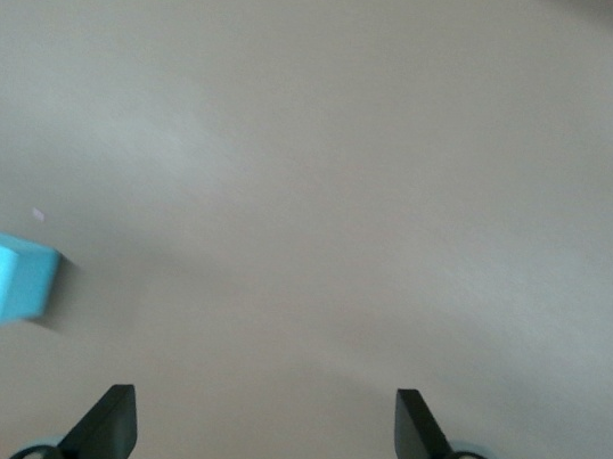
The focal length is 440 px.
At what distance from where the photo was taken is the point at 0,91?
402mm

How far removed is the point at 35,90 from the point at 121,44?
9.0 cm

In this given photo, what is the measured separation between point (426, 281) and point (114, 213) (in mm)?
289

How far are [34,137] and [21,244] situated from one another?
101mm

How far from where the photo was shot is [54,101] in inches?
15.78

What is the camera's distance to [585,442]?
38.8cm

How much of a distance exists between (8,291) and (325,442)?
29.7 centimetres

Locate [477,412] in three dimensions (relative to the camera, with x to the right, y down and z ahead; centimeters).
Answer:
(15.3, 16.4, 39.0)

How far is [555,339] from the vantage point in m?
0.391

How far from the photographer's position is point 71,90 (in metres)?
0.401

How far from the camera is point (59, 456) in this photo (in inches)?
4.05

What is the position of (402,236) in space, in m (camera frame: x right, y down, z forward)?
(0.085, 0.006, 0.395)

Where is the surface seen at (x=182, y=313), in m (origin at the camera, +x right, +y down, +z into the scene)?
(-0.112, 0.077, 0.395)

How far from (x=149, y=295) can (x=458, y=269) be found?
27.8 cm

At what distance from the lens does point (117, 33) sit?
0.402 meters

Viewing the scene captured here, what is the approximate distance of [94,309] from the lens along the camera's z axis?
397mm

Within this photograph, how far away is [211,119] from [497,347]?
0.327 metres

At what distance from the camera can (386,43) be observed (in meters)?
0.399
